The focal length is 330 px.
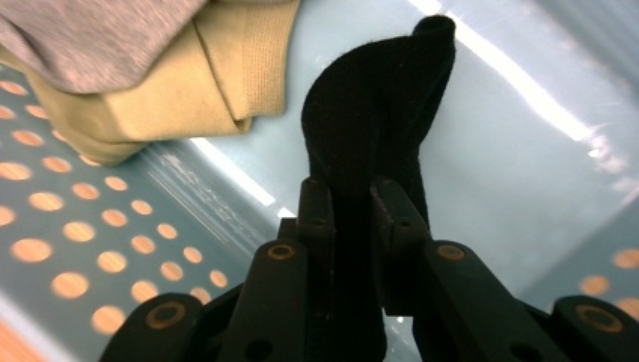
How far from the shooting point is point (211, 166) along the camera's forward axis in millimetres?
155

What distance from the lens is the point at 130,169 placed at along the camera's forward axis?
0.495 ft

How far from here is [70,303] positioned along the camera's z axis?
3.59 inches

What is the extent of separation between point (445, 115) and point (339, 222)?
3.09 inches

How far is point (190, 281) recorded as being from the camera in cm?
12.9

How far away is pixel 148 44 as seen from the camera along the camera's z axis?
12.2cm

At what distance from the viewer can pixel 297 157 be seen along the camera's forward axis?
15.0cm

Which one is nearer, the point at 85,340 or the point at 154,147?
the point at 85,340

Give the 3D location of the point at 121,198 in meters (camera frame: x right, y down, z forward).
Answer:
(-0.082, 0.007, 0.135)

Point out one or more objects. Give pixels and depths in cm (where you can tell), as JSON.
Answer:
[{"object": "tan sock", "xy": [207, 71], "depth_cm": 13.1}, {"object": "black fabric sock", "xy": [380, 98]}]

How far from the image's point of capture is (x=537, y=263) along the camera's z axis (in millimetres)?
144

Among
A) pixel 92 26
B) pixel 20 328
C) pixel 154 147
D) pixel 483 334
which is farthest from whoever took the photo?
pixel 154 147

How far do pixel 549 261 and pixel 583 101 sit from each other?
69 millimetres

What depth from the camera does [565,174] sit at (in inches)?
5.37

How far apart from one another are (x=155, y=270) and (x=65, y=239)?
1.20 inches

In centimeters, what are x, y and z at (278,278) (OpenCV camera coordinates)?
(-0.8, 1.8, 6.1)

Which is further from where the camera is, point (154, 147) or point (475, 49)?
point (154, 147)
